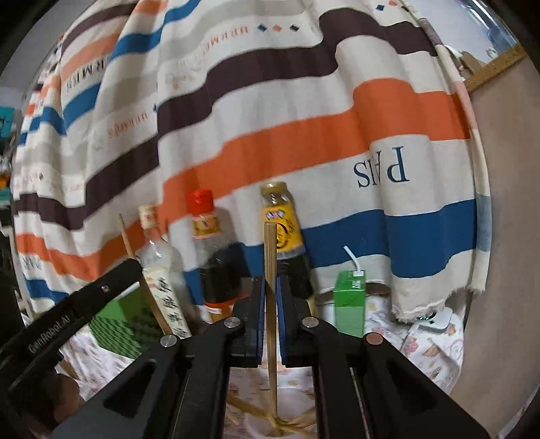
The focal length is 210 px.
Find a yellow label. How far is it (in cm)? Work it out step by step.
Location: (289, 236)
Edge pixels: (274, 206), (293, 257)
Size in pixels = sqrt((293 - 274)**2 + (257 - 206)**2) = 54 px
True size ~ 6.2 cm
Depth = focal length * true size / size in pixels = 210 * 6.2 / 54 = 24.1 cm
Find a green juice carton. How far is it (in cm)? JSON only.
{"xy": [349, 290], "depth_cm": 23.0}
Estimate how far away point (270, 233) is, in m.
0.118
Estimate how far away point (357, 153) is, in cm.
24.9
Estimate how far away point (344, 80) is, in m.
0.207
